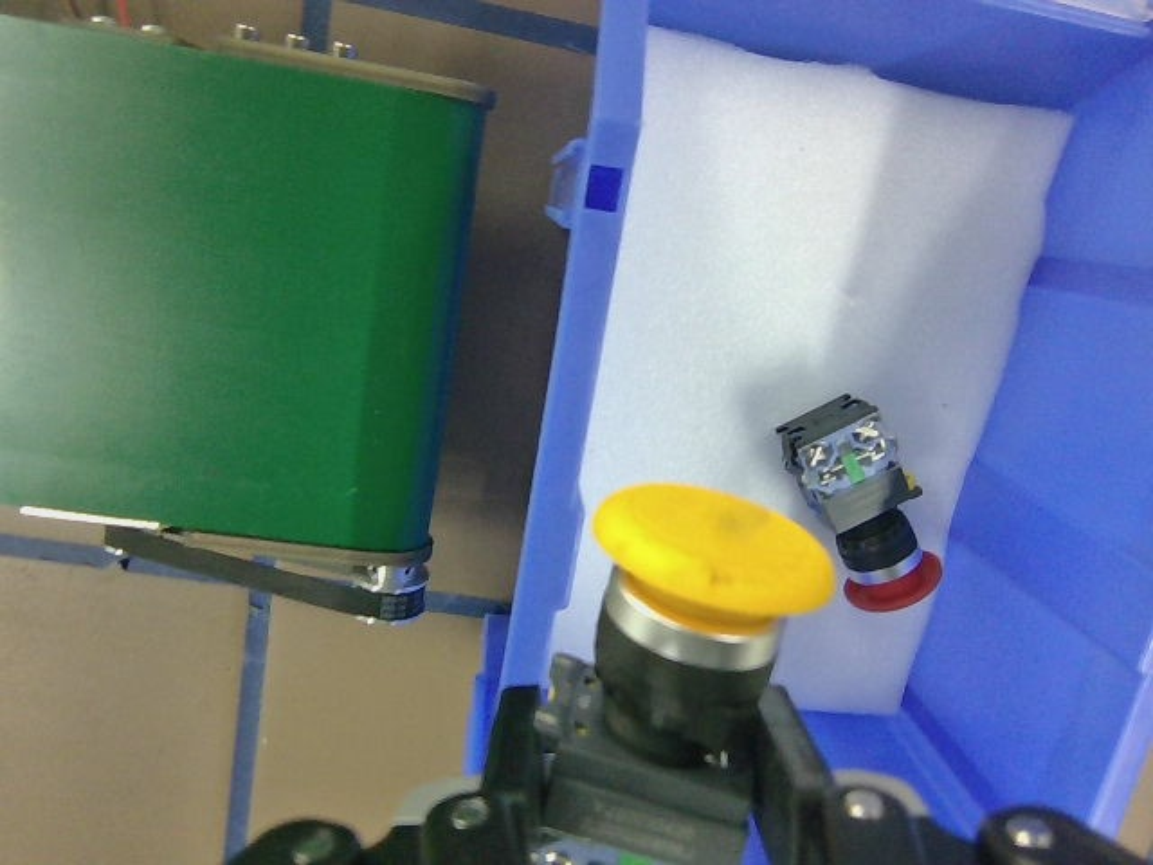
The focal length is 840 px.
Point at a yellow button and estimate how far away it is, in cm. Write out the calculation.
Location: (717, 563)
Endpoints: (595, 522), (825, 599)
Size in the image = √((825 - 595)² + (599 - 522)²) = 243 px
True size ≈ 4.3 cm
Distance from the camera = focal length · true size / size in the image = 840 · 4.3 / 243 = 14.9 cm
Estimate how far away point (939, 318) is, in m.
0.33
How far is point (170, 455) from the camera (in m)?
0.27
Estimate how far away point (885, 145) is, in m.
0.31
